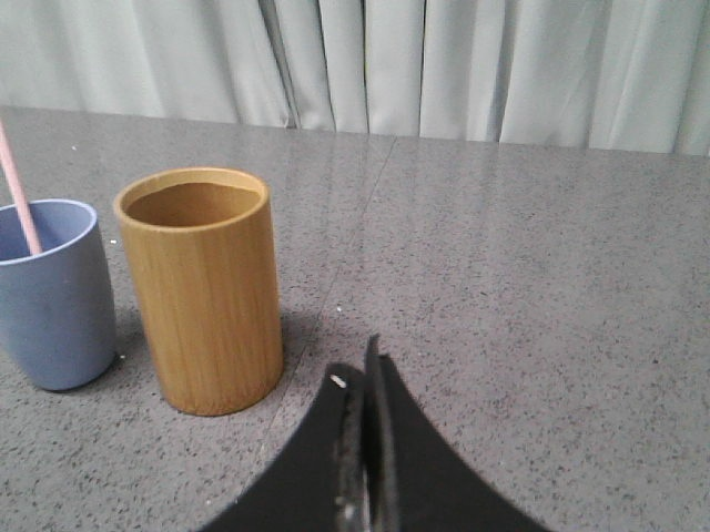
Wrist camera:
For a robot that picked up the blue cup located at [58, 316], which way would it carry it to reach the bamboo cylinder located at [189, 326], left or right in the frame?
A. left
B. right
B. right
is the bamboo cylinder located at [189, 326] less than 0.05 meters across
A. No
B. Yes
A. No
